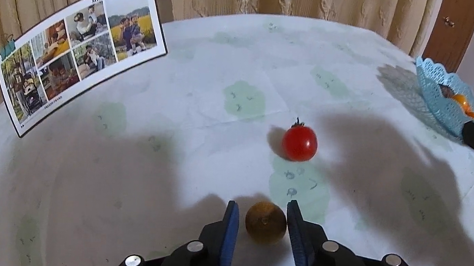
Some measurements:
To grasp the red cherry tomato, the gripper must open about 2.9 centimeters.
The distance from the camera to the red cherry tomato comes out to 15.9 centimeters.
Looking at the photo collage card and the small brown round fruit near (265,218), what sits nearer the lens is the small brown round fruit.
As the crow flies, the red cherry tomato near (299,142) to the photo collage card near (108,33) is 30.9 centimeters.
